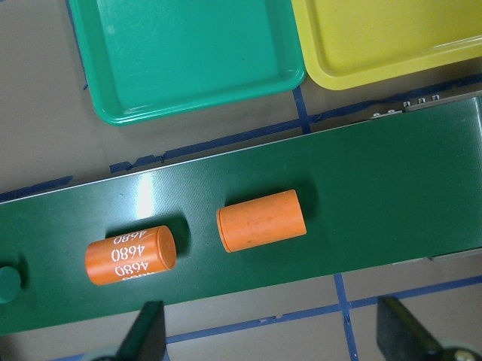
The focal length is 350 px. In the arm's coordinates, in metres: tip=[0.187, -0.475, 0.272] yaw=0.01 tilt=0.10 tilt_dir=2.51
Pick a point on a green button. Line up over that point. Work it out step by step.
Green button: at (9, 274)
Spot straight below the gripper: (269, 230)
Gap right in the picture: about -0.292 m
Gap up in the picture: about -0.053 m
Picture right, in the arm's axes = (cos(yaw), sin(yaw)) = (cos(0.01), sin(0.01)) = (1.000, 0.010)
Picture up, in the arm's axes = (-sin(yaw), cos(yaw)) = (-0.010, 1.000)
Move = gap right * picture right + gap up * picture up = -0.292 * (1.000, 0.010) + (-0.053) * (-0.010, 1.000) = (-0.291, -0.056) m
Target = tip + move = (0.187, -0.475) + (-0.291, -0.056) = (-0.104, -0.531) m
Distance to move = sqrt((-0.291)^2 + (-0.056)^2) = 0.296 m
Lined up before the move (within 0.02 m)? 0.296 >= 0.02, so no
